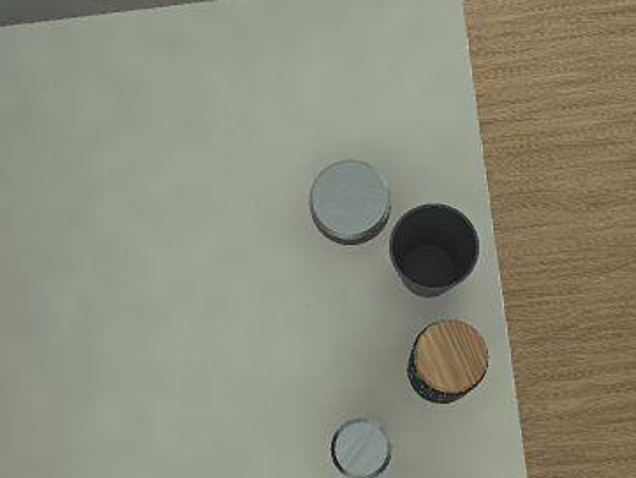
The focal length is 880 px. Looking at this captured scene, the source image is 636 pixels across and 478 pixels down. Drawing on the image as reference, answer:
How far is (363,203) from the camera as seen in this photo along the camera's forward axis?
35.64 inches

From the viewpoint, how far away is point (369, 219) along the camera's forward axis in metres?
0.901

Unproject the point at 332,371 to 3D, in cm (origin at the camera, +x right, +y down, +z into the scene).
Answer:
(1.5, 13.6, 90.0)

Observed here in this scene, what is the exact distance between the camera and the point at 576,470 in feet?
5.558

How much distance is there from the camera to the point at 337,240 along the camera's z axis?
91.7 cm

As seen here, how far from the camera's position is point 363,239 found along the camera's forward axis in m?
0.910

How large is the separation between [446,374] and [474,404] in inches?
5.53

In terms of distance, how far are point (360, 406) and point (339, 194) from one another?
0.218 metres

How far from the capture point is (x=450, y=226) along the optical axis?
0.860m

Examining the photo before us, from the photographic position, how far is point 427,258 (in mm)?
918

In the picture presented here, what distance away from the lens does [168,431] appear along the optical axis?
89.6 centimetres

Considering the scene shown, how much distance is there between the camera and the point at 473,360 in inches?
29.94

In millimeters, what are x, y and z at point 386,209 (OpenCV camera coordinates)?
(70, -30, 903)

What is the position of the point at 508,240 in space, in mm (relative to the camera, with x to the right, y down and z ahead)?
(393, 4, 1816)
